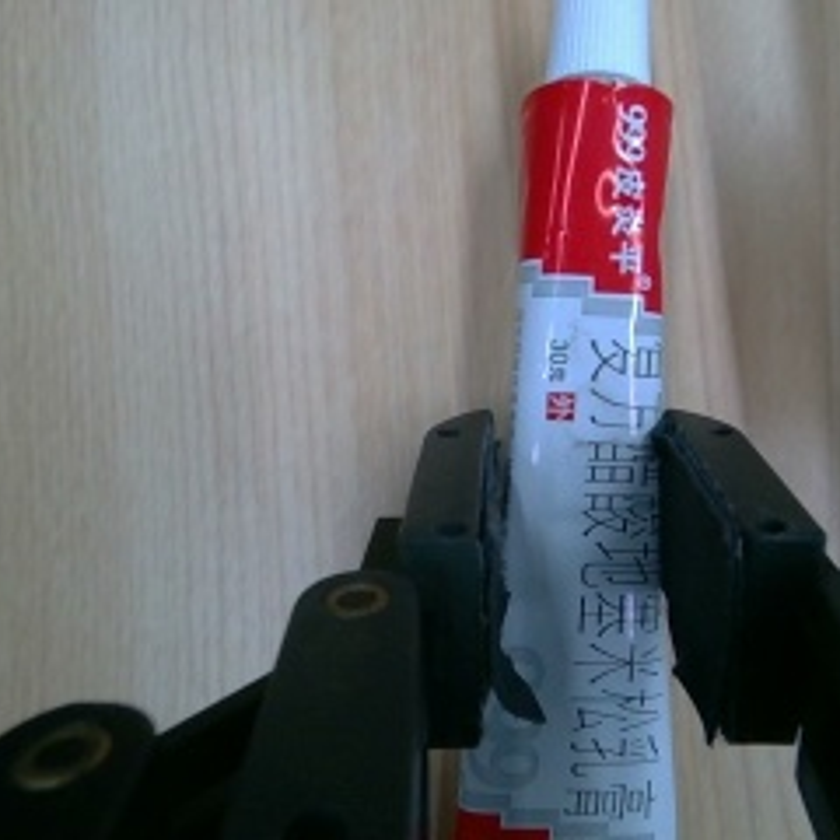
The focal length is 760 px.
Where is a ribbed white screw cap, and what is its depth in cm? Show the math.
Location: (603, 33)
Endpoints: (551, 42), (649, 42)
Size in pixels = 649 - 551 = 98 px
Real size ≈ 1.4 cm
Depth = focal length * real size / size in pixels = 760 * 1.4 / 98 = 10.9 cm
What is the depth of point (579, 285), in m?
0.09
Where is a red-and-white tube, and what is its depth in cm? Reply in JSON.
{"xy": [565, 778], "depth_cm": 8.9}
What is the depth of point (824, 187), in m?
0.12
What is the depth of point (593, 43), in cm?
11.0
